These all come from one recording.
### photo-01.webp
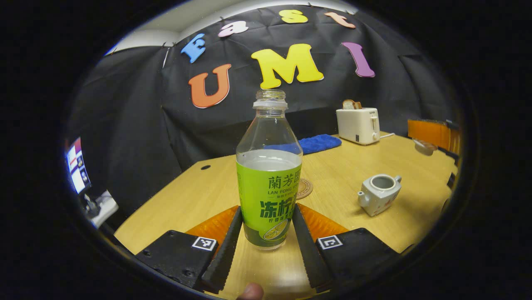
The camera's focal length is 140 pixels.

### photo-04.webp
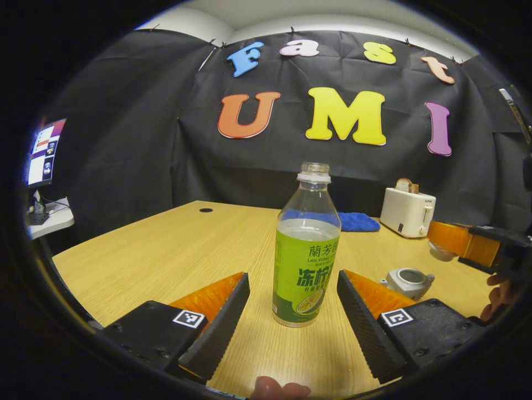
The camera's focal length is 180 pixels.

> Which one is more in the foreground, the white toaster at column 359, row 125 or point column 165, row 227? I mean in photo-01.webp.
Point column 165, row 227
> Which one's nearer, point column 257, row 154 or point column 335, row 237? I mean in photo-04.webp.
Point column 335, row 237
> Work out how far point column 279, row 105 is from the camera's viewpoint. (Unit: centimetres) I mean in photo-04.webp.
66.1 centimeters
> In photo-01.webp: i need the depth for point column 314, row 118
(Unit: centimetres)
58.4 centimeters
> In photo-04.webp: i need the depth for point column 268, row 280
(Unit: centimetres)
24.1 centimeters
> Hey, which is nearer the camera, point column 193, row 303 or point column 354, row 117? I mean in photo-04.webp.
Point column 193, row 303
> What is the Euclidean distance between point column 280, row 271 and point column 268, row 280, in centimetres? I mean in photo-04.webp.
11.6 centimeters
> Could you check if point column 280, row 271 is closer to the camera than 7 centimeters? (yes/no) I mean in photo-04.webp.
No
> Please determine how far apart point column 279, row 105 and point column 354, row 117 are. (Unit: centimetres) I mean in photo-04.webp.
31.7 centimeters
